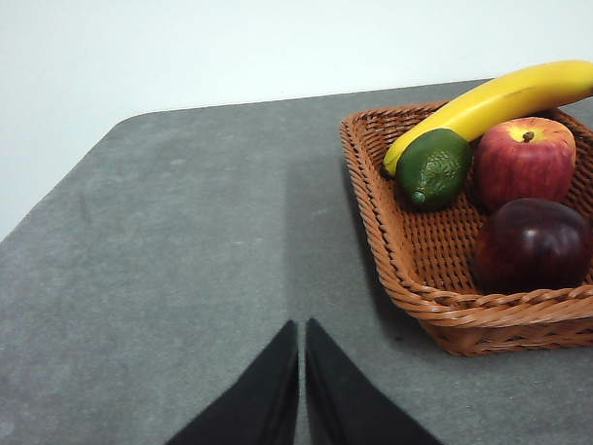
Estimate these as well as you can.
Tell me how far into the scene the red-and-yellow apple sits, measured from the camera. Roughly 0.306 metres from the viewpoint.
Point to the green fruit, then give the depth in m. (432,166), 0.338 metres
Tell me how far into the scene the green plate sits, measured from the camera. No green plate in view, so I can't say.
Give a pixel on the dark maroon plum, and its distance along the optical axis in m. (533,244), 0.238 metres
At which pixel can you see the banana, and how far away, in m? (500,100), 0.384 metres
